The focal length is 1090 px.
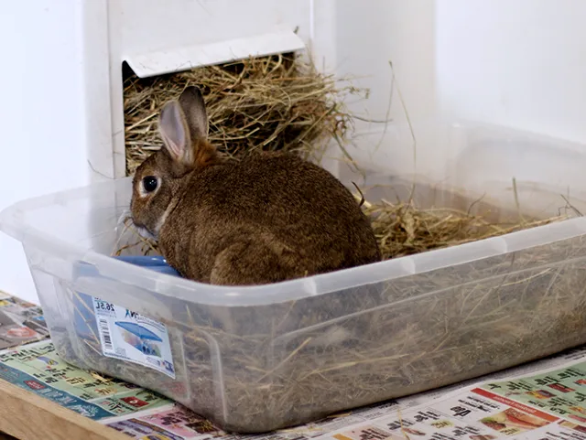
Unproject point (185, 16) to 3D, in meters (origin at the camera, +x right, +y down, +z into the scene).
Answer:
(-0.22, -0.42, 2.28)

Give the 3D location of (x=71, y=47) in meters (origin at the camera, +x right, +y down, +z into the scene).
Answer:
(-0.43, -0.34, 2.12)

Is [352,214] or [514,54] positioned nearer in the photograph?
[352,214]

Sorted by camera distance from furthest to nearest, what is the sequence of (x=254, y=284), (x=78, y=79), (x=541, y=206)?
(x=541, y=206) → (x=78, y=79) → (x=254, y=284)

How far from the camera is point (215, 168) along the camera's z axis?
2021 mm

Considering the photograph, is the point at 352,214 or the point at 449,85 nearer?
the point at 352,214

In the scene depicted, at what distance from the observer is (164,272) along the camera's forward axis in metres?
2.05

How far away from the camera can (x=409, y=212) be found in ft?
8.33

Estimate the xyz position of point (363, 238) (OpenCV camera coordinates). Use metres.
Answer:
(0.12, 0.03, 1.91)

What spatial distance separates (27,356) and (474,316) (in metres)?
0.85

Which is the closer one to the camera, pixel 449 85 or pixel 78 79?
pixel 78 79

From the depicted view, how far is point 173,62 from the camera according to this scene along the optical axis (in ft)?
7.34

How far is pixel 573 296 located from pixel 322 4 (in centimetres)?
93

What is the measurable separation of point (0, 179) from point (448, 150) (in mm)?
1101

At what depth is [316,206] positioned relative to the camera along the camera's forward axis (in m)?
1.88

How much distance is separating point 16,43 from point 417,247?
0.97 m

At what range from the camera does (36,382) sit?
6.36 ft

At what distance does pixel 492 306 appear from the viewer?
188cm

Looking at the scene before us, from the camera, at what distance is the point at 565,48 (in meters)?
2.59

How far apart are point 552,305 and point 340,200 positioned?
1.41 feet

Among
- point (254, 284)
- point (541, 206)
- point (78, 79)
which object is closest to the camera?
point (254, 284)

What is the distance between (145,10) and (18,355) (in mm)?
730

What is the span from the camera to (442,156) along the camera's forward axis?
2760mm
